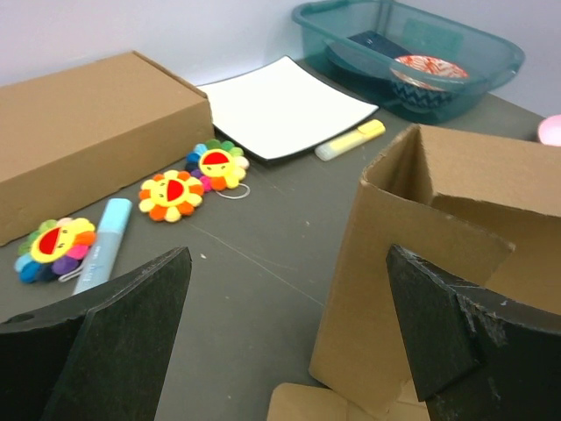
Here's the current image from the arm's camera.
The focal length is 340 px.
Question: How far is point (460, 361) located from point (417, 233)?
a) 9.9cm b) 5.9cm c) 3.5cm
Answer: b)

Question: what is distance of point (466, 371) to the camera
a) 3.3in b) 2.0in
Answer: a)

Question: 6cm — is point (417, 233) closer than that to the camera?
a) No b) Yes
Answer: a)

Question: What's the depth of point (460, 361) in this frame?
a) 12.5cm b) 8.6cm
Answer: b)

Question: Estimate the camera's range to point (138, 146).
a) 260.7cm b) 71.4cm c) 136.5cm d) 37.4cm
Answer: d)

